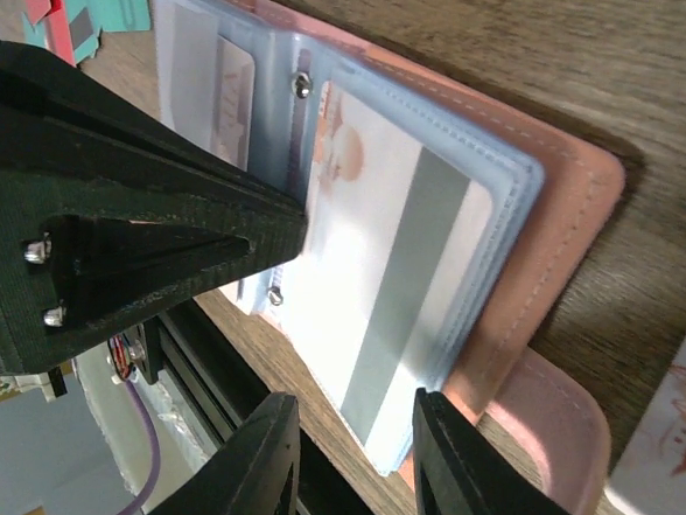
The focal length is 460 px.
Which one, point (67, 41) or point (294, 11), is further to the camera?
point (67, 41)

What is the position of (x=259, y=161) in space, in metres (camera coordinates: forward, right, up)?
(0.128, -0.023, 0.027)

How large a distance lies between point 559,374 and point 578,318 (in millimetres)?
13

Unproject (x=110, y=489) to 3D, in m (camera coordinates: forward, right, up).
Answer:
(3.082, -1.579, -1.575)

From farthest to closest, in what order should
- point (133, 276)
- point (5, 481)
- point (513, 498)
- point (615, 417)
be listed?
point (5, 481) → point (133, 276) → point (615, 417) → point (513, 498)

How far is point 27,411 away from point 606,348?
13.646 ft

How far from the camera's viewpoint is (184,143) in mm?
116

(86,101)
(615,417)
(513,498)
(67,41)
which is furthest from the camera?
(67,41)

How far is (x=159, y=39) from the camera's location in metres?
0.144

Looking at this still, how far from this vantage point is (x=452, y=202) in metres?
0.085

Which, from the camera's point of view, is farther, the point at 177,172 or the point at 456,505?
the point at 177,172

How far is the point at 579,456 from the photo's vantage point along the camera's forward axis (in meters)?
0.083

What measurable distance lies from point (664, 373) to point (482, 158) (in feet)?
0.151

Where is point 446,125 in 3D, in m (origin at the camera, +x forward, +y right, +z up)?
(0.082, 0.019, 0.024)

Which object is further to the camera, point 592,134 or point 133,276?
point 133,276

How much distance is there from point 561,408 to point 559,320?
0.017 metres

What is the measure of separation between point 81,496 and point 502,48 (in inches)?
150.49

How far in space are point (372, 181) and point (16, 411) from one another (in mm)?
4172

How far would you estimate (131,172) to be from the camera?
95mm

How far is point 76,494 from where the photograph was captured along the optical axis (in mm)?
3042

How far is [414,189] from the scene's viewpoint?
0.091 m

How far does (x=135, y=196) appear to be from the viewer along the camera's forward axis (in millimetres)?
96

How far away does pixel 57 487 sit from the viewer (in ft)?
10.028
